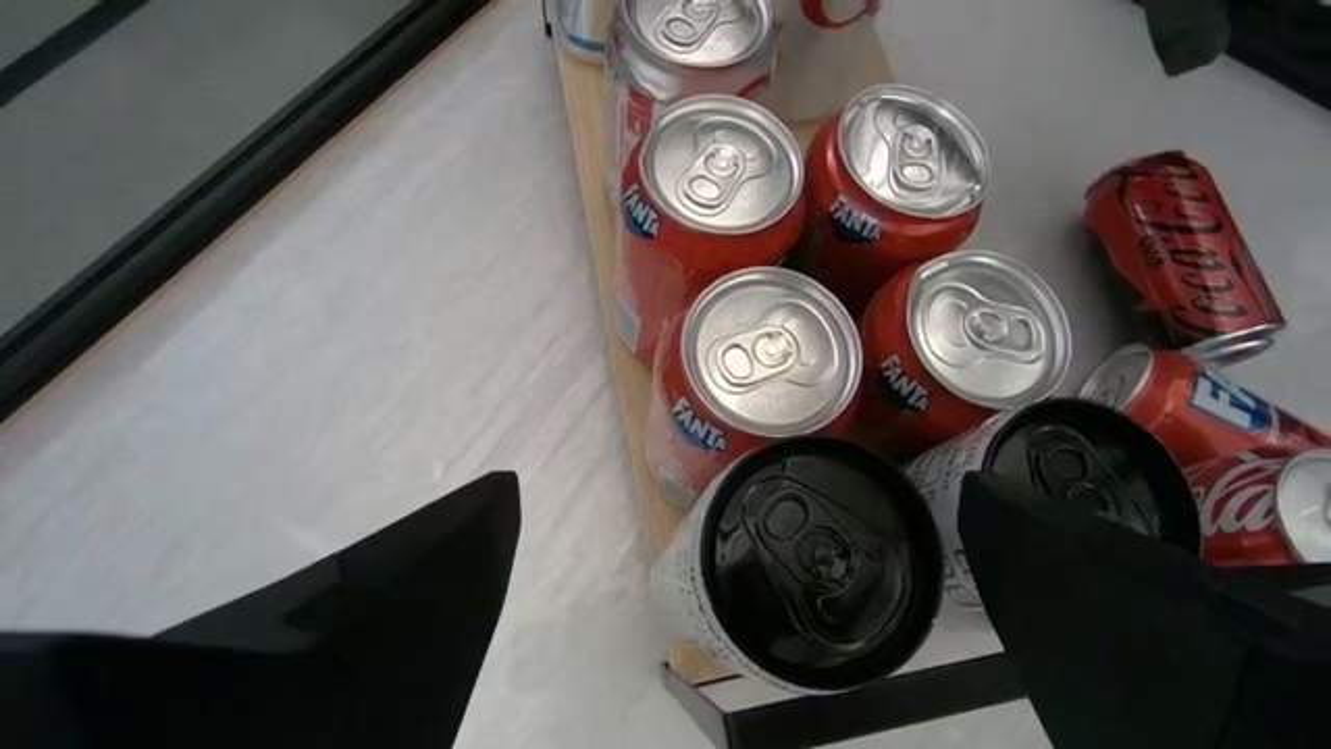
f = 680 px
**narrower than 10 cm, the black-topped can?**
yes

